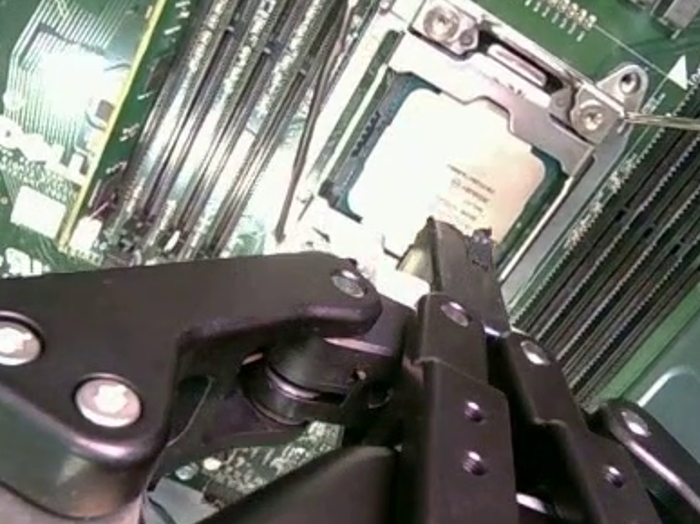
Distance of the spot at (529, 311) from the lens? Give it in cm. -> 21.4
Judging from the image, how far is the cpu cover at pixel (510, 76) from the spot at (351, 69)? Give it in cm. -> 4.1
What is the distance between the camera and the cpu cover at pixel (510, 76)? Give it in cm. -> 18.3
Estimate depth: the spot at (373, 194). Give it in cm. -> 19.5
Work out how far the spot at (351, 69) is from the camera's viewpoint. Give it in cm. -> 18.8
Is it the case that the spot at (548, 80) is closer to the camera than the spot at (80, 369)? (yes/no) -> no
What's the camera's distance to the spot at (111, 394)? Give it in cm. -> 7.1
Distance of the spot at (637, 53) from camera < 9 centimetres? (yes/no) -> no
